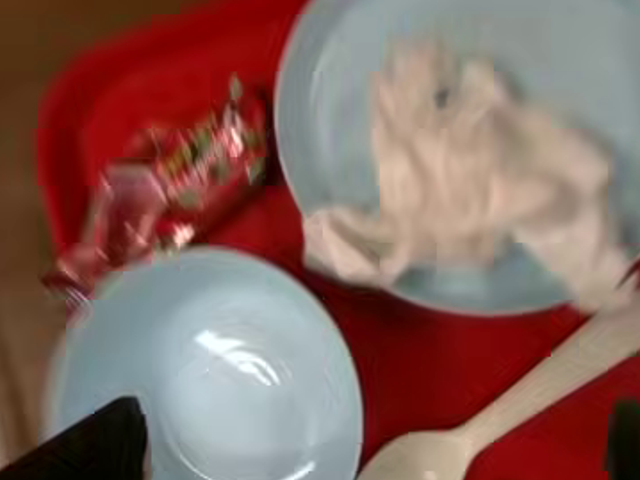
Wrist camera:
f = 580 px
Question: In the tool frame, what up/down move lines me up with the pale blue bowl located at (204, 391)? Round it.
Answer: down 10 cm

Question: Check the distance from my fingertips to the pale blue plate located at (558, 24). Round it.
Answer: 23 cm

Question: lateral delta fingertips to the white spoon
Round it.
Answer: right 5 cm

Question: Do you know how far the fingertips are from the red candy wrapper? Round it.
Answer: 20 cm

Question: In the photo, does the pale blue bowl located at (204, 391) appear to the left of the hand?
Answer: yes

